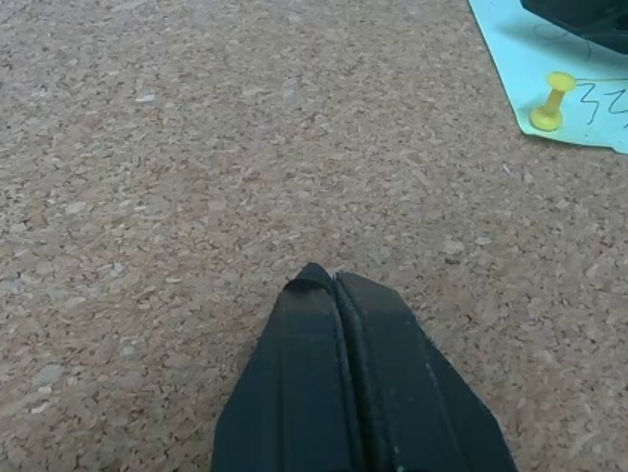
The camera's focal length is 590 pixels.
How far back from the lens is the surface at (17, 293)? I'd say 9.9 cm.
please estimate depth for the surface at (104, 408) Close to 8.8 cm.
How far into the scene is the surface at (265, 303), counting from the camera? 10.4 cm from the camera.
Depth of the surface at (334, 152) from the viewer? Its depth is about 13.2 cm.
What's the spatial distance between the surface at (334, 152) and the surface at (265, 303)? 4.4 cm or so.
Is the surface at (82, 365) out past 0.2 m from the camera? no
